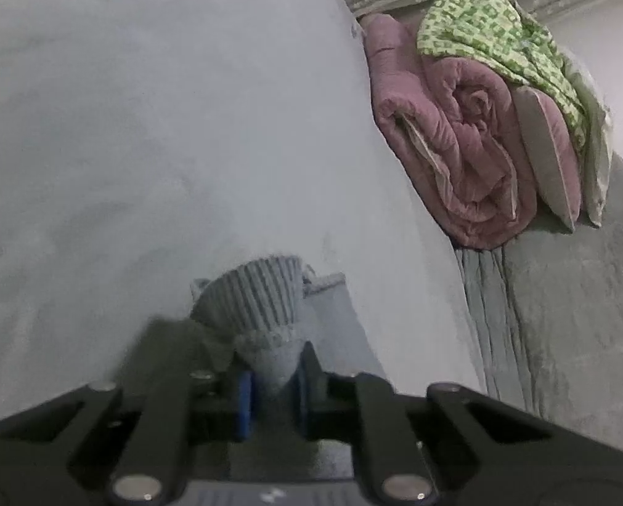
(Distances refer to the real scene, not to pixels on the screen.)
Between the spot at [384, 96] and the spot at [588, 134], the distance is 515 millimetres.
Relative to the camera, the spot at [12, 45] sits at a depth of 185 millimetres.
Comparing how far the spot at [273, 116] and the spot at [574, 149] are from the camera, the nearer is the spot at [273, 116].
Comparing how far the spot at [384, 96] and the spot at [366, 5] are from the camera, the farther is the spot at [366, 5].
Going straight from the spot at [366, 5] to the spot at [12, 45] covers 2167 millimetres.
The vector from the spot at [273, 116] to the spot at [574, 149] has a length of 844 millimetres.
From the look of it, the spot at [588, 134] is 936 millimetres from the camera.
